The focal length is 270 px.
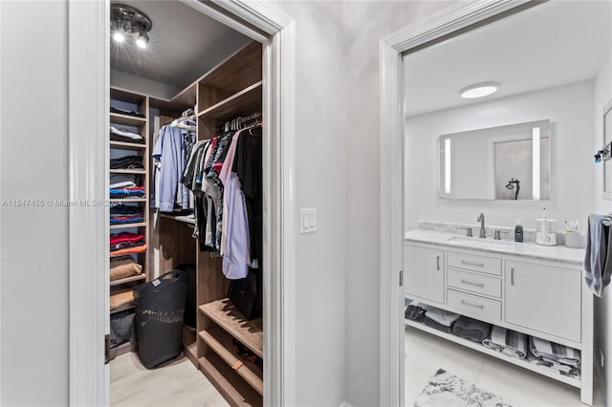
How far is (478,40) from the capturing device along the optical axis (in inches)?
64.5

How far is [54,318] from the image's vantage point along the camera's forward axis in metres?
0.61

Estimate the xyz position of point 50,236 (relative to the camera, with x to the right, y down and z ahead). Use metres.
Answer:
(-0.58, 0.07, 0.61)

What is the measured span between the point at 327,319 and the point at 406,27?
4.71 feet

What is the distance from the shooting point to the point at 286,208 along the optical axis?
1153 millimetres

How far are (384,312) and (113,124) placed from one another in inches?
109

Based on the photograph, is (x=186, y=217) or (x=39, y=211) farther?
(x=186, y=217)

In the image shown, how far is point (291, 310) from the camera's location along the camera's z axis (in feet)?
3.86

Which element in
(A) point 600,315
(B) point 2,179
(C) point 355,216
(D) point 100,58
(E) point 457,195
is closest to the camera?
(B) point 2,179

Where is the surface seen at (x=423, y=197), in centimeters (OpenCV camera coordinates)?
(140, -7, 321)

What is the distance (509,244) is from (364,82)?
2040 mm

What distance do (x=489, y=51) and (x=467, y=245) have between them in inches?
58.4

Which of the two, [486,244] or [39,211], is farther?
[486,244]

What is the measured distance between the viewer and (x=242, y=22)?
1.06 m

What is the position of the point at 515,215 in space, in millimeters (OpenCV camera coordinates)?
(1996, 114, 2557)

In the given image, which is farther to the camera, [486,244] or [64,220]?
[486,244]

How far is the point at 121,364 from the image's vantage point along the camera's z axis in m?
2.11

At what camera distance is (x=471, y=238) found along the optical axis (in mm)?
2684

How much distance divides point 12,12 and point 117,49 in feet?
6.14

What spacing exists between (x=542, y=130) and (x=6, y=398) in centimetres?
344

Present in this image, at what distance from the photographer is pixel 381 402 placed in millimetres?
1312

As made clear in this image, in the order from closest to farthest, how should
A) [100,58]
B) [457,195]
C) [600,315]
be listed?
[100,58]
[600,315]
[457,195]

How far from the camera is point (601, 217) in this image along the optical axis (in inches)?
55.9
